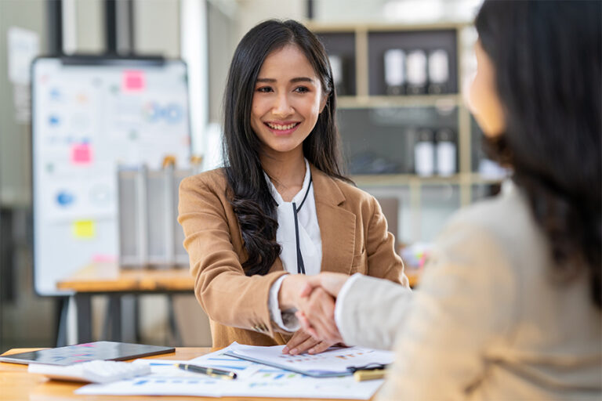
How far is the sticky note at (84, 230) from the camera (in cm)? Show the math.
Edges: (72, 229), (95, 229)
True size ≈ 12.4 cm
Size in the image = 95 - 72 = 23 px
Focal length ≈ 740 px
Depth = focal length × true size / size in the image = 740 × 12.4 / 23 = 399.0 cm
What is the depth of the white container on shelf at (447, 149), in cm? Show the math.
Edges: (445, 128), (446, 176)
True size ≈ 37.8 cm
Size in the image = √((446 - 445)² + (176 - 128)²) = 48 px
Depth = focal length × true size / size in the image = 740 × 37.8 / 48 = 582.7 cm
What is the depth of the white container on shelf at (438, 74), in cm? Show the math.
Edges: (438, 49), (438, 93)
True size ≈ 35.4 cm
Size in the image = 93 - 49 = 44 px
Depth = focal length × true size / size in the image = 740 × 35.4 / 44 = 595.4 cm
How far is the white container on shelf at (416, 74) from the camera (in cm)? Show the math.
Edges: (416, 49), (416, 94)
True size ≈ 35.5 cm
Size in the image = 94 - 49 = 45 px
Depth = focal length × true size / size in the image = 740 × 35.5 / 45 = 583.8 cm
